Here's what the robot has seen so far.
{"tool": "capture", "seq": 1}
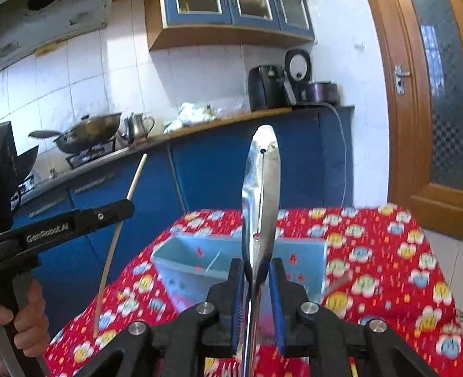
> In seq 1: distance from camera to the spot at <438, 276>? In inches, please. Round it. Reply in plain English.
The camera sees the spot at <438, 276> at a depth of 8 inches.
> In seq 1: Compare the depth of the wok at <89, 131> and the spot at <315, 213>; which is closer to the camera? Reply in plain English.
Comparing the wok at <89, 131> and the spot at <315, 213>, the smaller distance from the camera belongs to the spot at <315, 213>.
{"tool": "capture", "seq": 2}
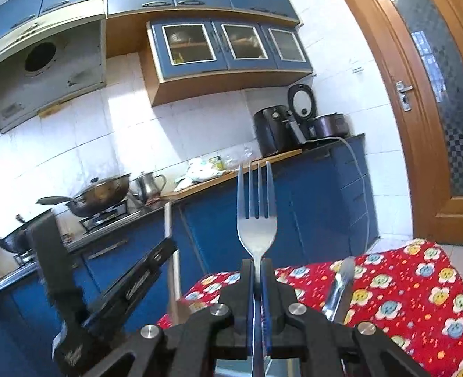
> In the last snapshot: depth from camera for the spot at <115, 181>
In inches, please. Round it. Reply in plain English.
Relative to the camera, the spot at <115, 181> sits at a depth of 32 inches.
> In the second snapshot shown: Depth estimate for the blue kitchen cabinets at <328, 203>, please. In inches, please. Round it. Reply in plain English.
The camera sees the blue kitchen cabinets at <328, 203> at a depth of 44 inches.
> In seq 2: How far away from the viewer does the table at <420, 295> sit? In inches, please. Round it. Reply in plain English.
Measured from the camera, the table at <420, 295> is 9 inches away.
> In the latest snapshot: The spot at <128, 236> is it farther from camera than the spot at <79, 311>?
yes
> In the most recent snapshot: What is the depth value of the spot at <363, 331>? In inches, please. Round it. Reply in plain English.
Measured from the camera, the spot at <363, 331> is 2 inches away.
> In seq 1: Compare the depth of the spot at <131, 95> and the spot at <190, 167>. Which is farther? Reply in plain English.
For the spot at <131, 95> versus the spot at <190, 167>, the deeper object is the spot at <131, 95>.
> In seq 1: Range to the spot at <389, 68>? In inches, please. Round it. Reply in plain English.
The z-distance from the camera to the spot at <389, 68> is 38 inches.
